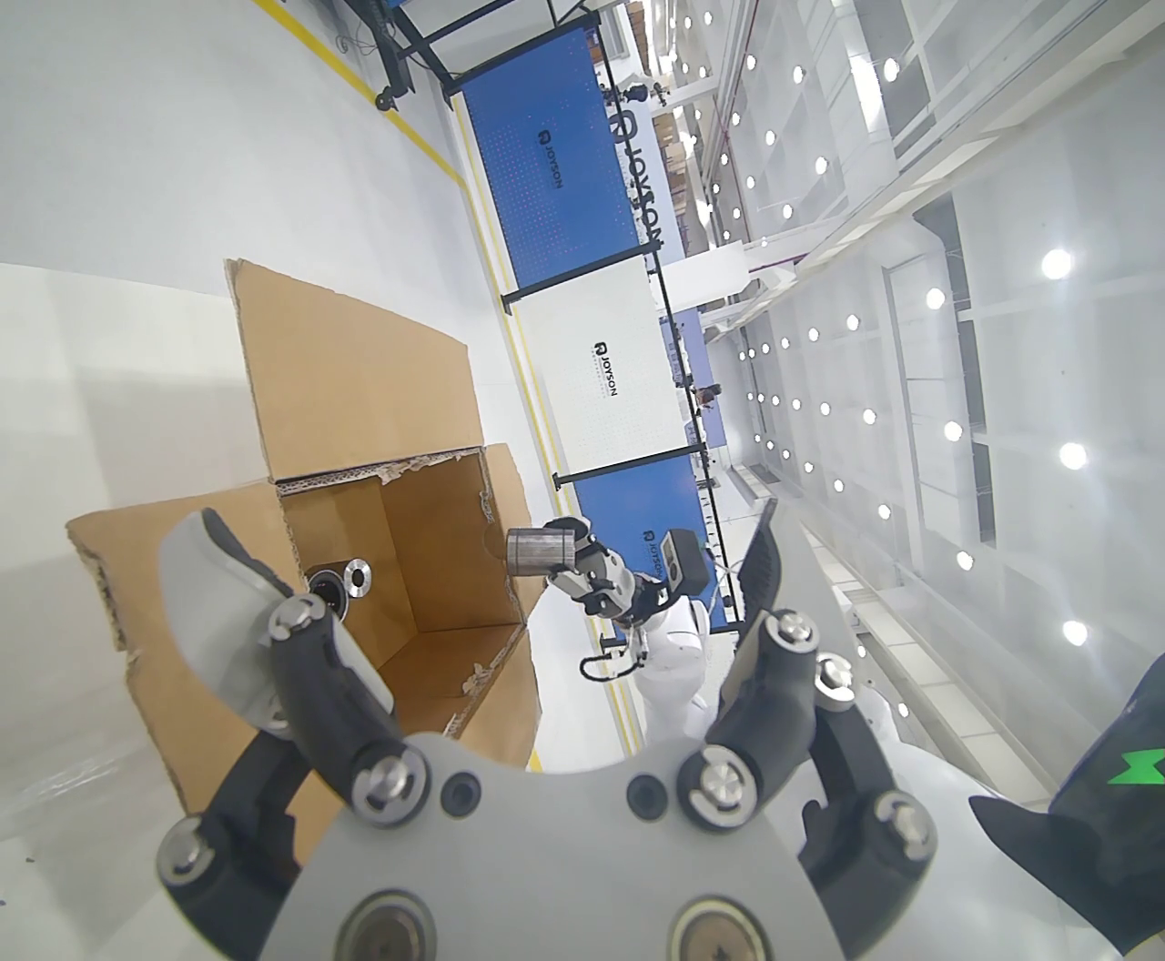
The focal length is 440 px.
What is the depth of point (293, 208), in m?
1.36
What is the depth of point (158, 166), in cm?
94.4
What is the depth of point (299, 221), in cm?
138.0
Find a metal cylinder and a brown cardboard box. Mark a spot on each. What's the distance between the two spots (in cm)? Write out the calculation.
Metal cylinder: pixel (535, 551), depth ≈ 44.7 cm
Brown cardboard box: pixel (382, 469), depth ≈ 34.3 cm
Gap in the image plane ≈ 14.1 cm
Depth gap = 44.7 - 34.3 = 10.4 cm
Distance = sqrt(gap in the image plane^2 + depth gap^2) = sqrt(14.1^2 + 10.4^2) = 17.5 cm
